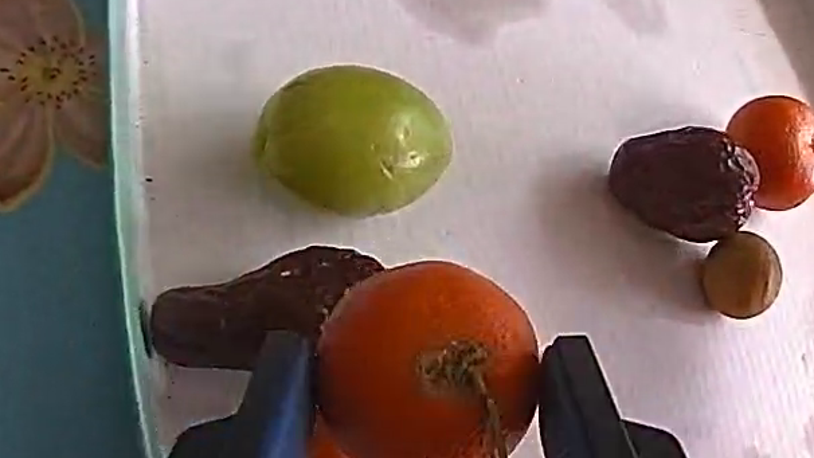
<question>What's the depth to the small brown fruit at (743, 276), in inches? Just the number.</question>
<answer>9.3</answer>
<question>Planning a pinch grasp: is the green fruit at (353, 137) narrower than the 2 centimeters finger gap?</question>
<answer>No.</answer>
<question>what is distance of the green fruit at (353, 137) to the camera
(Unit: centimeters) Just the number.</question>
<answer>19.5</answer>
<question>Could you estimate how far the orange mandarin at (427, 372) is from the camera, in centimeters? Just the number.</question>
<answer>11.8</answer>
